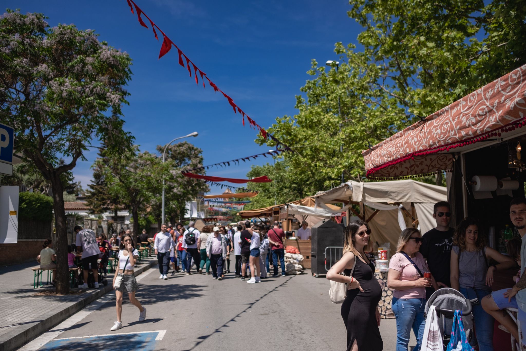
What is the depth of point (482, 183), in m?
6.035
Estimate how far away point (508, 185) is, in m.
6.137
